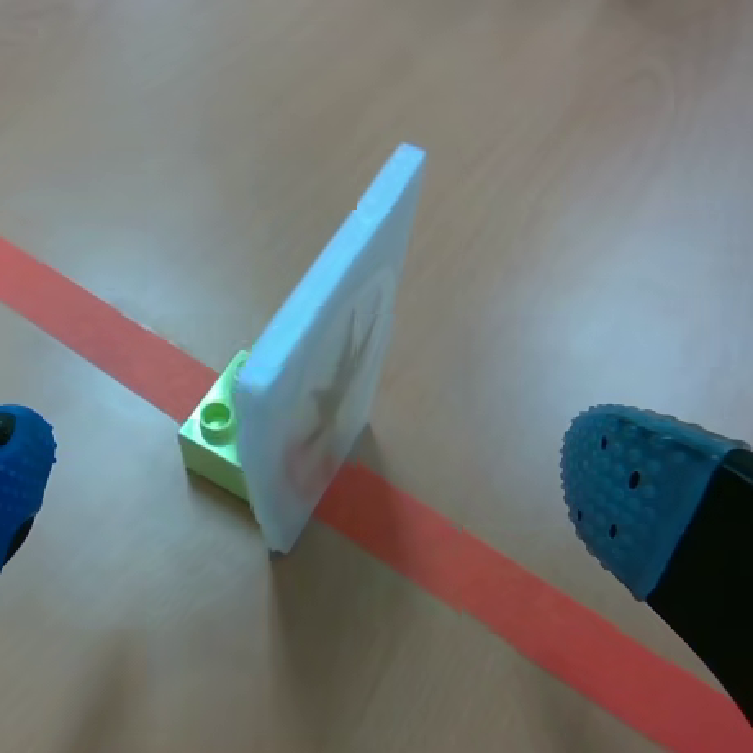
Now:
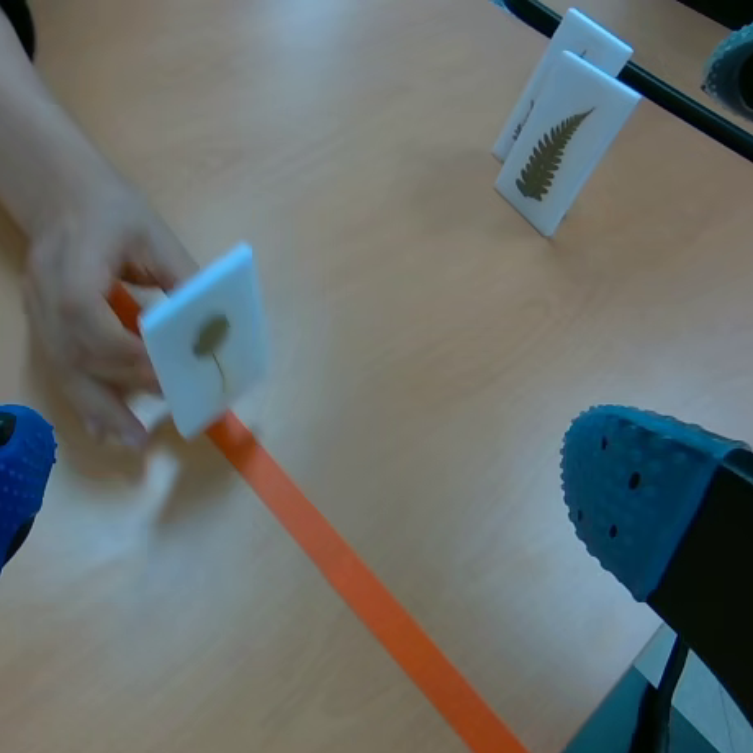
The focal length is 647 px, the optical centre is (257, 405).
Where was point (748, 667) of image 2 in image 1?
on the gripper
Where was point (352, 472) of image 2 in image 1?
[510, 448]
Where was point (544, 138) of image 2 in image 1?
out of view
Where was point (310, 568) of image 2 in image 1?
[512, 665]
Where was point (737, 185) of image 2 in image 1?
out of view
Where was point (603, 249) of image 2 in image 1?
out of view
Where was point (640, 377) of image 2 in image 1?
out of view
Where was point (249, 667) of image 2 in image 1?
out of view
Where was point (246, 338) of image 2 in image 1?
moved
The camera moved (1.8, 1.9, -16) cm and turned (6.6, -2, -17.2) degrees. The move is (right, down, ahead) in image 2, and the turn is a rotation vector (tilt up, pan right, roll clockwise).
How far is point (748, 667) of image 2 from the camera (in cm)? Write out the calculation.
Match in image 1: it moves with the camera, so can't triangulate
Depth by eye ≈ 7.9 cm
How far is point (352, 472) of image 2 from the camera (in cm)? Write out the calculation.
Match in image 1: (510, 448)
Lens distortion: small
Without the rotation = (510, 448) rotated by (-6.6, 2, 17.2) degrees = (505, 603)
Parallax in x = 505 - 352 = 153 px
Pixels from centre = 505 - 257 = 248 px
Depth = (focal length × move right - pixels from centre × move ahead) / parallax = (647 × 1.8 - 248 × (-16)) / 153 = (1164.6 - (-3968)) / 153 = 5132.6 / 153 = 33.5 cm
